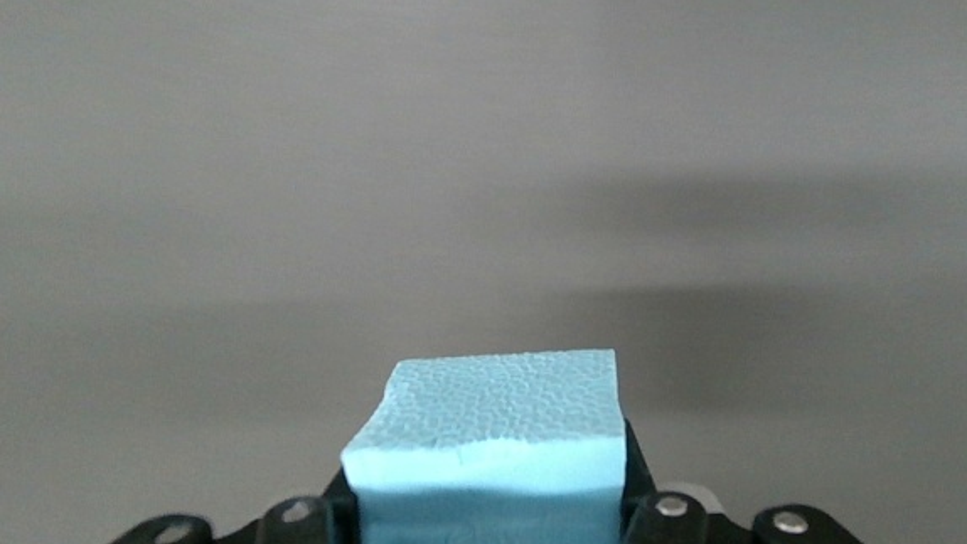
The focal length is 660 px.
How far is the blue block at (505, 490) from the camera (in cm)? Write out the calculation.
Real size: about 5.2 cm
Edge pixels: (352, 490), (622, 490)
Size in pixels = 622 - 352 = 270 px
Depth = focal length * real size / size in pixels = 660 * 5.2 / 270 = 12.7 cm
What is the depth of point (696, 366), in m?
0.354
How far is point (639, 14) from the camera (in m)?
0.317
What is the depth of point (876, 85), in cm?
32.0
